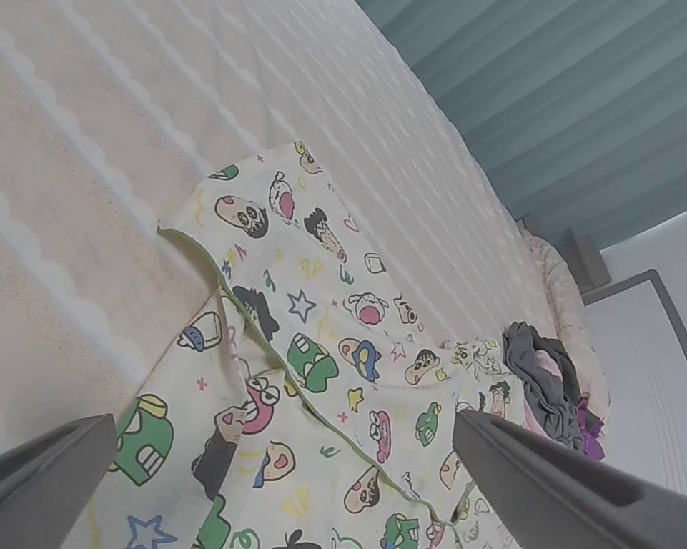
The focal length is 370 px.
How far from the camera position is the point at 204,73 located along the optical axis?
1.049ft

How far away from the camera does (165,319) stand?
20.8 cm

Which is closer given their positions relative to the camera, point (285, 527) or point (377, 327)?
point (285, 527)

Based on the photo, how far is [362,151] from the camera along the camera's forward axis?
20.82 inches

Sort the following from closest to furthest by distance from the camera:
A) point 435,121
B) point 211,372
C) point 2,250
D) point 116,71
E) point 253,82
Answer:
point 2,250 → point 211,372 → point 116,71 → point 253,82 → point 435,121

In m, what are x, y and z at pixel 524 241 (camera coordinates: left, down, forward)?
(-0.686, -0.112, 1.353)

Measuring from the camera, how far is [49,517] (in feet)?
0.186

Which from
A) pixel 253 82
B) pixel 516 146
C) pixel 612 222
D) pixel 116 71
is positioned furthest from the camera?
pixel 612 222

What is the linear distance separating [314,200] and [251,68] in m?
0.183

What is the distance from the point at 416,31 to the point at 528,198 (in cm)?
93.4

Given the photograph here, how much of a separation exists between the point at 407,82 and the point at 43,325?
3.551ft

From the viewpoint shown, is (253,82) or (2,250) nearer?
(2,250)

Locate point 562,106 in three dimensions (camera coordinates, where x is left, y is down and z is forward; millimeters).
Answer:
(-935, -665, 1358)

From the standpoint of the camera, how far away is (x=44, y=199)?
16.7cm

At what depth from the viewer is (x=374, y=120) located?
0.629 meters

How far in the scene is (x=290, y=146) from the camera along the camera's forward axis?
374mm

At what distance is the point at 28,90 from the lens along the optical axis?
0.172 meters

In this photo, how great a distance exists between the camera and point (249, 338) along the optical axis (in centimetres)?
24.0

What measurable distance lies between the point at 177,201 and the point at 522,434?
24.7cm

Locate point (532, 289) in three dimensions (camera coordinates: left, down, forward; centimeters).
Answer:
(-59.1, 5.5, 111.6)

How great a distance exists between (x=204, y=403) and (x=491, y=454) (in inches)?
6.35

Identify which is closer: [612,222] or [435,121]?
[435,121]

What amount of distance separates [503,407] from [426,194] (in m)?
0.383
